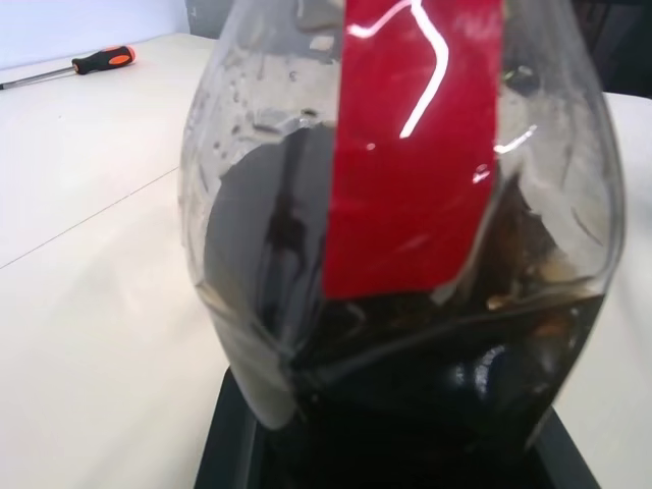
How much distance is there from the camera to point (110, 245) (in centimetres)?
24.7

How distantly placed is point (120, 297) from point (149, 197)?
10.7 centimetres

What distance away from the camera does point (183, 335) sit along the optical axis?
0.19 meters

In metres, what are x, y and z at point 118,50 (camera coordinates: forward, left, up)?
(0.567, 0.296, 0.285)

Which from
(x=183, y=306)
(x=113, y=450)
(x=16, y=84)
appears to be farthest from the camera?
(x=16, y=84)

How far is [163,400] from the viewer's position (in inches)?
6.49

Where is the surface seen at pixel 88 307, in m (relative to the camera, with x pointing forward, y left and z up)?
(0.204, 0.122, -0.030)

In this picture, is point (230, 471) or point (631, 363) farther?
point (631, 363)

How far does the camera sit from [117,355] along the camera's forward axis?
181 millimetres

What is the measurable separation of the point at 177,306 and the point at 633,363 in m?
0.23

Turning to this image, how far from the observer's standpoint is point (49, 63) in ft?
1.90

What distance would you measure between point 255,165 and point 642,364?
0.20 meters

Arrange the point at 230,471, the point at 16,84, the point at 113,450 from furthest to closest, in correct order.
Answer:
the point at 16,84 → the point at 113,450 → the point at 230,471

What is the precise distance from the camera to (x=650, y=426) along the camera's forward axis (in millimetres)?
165

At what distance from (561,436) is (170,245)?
8.98 inches

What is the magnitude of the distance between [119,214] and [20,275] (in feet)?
0.24

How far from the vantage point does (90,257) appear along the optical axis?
0.778 ft

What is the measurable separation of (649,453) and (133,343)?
22.3 centimetres

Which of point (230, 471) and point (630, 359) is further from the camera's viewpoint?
point (630, 359)

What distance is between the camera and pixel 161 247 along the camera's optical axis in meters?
0.25

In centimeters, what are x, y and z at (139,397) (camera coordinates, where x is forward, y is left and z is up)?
(16.5, 7.7, -6.2)

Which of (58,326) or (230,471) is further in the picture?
(58,326)

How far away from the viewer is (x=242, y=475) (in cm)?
6.9
